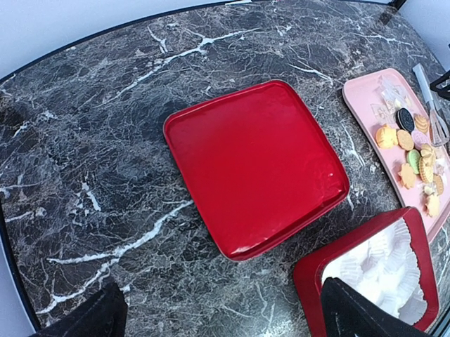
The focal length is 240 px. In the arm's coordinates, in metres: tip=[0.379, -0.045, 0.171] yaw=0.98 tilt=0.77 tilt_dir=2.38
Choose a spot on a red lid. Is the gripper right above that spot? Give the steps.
Red lid: at (263, 172)
Spot straight below the gripper: (199, 269)
Offset right in the picture ≈ 0.073 m
Offset up in the picture ≈ 0.109 m
Picture right, in the arm's axes = (cos(yaw), sin(yaw)) = (cos(0.98), sin(0.98)) = (0.557, 0.830)
Picture up, in the arm's axes = (-sin(yaw), cos(yaw)) = (-0.830, 0.557)
Move = offset right × picture right + offset up × picture up = 0.073 × (0.557, 0.830) + 0.109 × (-0.830, 0.557) = (-0.050, 0.121) m
Target = tip + move = (0.379, -0.045) + (-0.050, 0.121) = (0.329, 0.076) m
Length of the move = √((-0.050)² + 0.121²) = 0.131 m
Lined up (within 0.02 m)? 0.131 ≥ 0.02, so no
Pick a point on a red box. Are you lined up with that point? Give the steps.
Red box: at (308, 270)
Spot straight below the gripper: (199, 269)
Offset right in the picture ≈ 0.108 m
Offset up in the picture ≈ -0.005 m
Picture right, in the arm's axes = (cos(yaw), sin(yaw)) = (cos(0.98), sin(0.98)) = (0.557, 0.830)
Picture up, in the arm's axes = (-sin(yaw), cos(yaw)) = (-0.830, 0.557)
Move = offset right × picture right + offset up × picture up = 0.108 × (0.557, 0.830) + (-0.005) × (-0.830, 0.557) = (0.064, 0.087) m
Target = tip + move = (0.379, -0.045) + (0.064, 0.087) = (0.443, 0.042) m
Length of the move = √(0.064² + 0.087²) = 0.108 m
Lined up (within 0.02 m)? 0.108 ≥ 0.02, so no
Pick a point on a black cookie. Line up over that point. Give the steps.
Black cookie: at (405, 121)
Spot straight below the gripper: (199, 269)
Offset right in the picture ≈ 0.357 m
Offset up in the picture ≈ 0.211 m
Picture right, in the arm's axes = (cos(yaw), sin(yaw)) = (cos(0.98), sin(0.98)) = (0.557, 0.830)
Picture up, in the arm's axes = (-sin(yaw), cos(yaw)) = (-0.830, 0.557)
Move = offset right × picture right + offset up × picture up = 0.357 × (0.557, 0.830) + 0.211 × (-0.830, 0.557) = (0.024, 0.414) m
Target = tip + move = (0.379, -0.045) + (0.024, 0.414) = (0.403, 0.369) m
Length of the move = √(0.024² + 0.414²) = 0.415 m
Lined up before moving (within 0.02 m)? 0.415 ≥ 0.02, so no
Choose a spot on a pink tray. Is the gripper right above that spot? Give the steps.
Pink tray: at (360, 93)
Spot straight below the gripper: (199, 269)
Offset right in the picture ≈ 0.262 m
Offset up in the picture ≈ 0.254 m
Picture right, in the arm's axes = (cos(yaw), sin(yaw)) = (cos(0.98), sin(0.98)) = (0.557, 0.830)
Picture up, in the arm's axes = (-sin(yaw), cos(yaw)) = (-0.830, 0.557)
Move = offset right × picture right + offset up × picture up = 0.262 × (0.557, 0.830) + 0.254 × (-0.830, 0.557) = (-0.065, 0.359) m
Target = tip + move = (0.379, -0.045) + (-0.065, 0.359) = (0.314, 0.314) m
Length of the move = √((-0.065)² + 0.359²) = 0.365 m
Lined up (within 0.02 m)? 0.365 ≥ 0.02, so no
